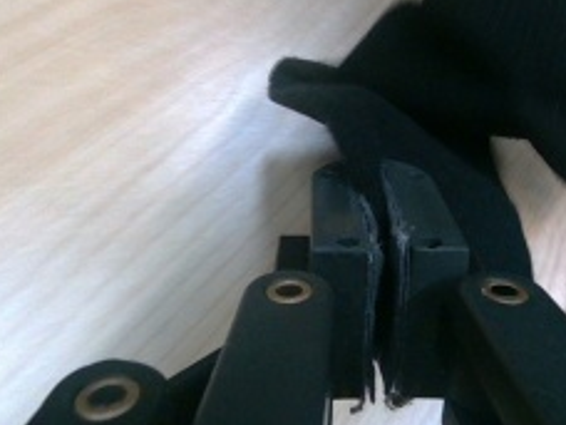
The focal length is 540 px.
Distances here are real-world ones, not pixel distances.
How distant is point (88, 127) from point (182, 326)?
0.07 meters

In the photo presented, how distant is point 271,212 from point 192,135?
0.04 metres

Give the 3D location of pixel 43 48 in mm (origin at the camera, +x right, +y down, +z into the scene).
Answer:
(-81, -56, 185)

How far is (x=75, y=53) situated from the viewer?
18.5 cm

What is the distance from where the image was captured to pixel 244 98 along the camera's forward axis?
0.603ft

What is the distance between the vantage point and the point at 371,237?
88 millimetres

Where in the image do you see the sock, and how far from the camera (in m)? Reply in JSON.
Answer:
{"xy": [435, 152], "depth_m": 0.134}

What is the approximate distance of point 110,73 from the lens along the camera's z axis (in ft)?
0.60

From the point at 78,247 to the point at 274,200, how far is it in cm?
5.8

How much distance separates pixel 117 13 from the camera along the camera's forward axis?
19.3 cm

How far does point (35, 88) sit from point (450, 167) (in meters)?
0.13

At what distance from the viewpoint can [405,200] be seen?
95mm

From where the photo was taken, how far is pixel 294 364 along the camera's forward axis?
0.204 ft

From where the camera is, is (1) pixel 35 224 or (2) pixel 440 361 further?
(1) pixel 35 224

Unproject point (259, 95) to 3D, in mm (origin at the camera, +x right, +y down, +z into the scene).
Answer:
(-8, -40, 185)

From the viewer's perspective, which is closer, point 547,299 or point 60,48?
point 547,299

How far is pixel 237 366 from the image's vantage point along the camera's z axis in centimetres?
6.2

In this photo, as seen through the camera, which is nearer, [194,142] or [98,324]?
[98,324]
